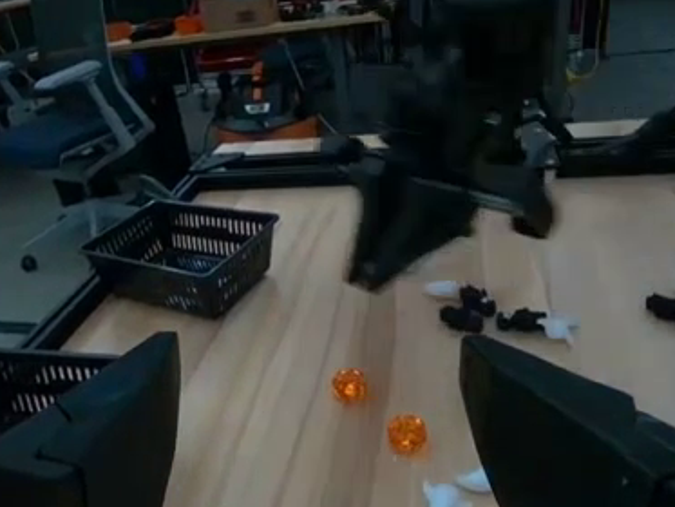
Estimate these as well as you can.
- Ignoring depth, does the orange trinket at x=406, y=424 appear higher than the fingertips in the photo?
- no
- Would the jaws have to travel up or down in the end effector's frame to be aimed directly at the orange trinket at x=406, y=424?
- down
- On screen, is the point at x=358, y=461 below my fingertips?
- yes
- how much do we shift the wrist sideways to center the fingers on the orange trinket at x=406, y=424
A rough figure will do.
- 6 cm right
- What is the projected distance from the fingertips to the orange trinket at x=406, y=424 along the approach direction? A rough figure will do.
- 20 cm
